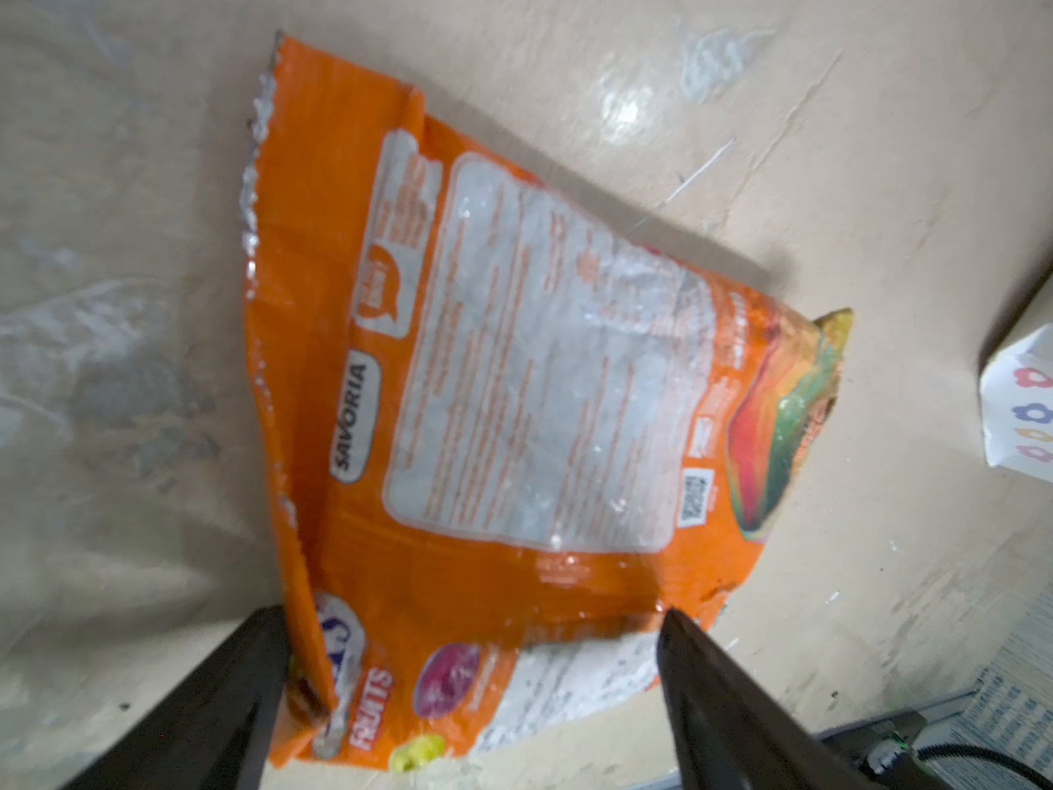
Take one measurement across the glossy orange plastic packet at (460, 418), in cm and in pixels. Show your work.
Real size ≈ 11.2 cm
Endpoints: (298, 755), (567, 200)
Size in pixels = √((567 - 298)² + (755 - 200)²) = 617 px
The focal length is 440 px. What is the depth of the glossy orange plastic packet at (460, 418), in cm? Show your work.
Depth = focal length · real size / size in pixels = 440 · 11.2 / 617 = 8.0 cm
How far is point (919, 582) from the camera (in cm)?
29.1
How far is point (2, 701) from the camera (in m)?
0.086
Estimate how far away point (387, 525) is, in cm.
7.7
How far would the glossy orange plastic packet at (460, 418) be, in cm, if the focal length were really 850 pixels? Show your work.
Depth = focal length · real size / size in pixels = 850 · 11.2 / 617 = 15.4 cm
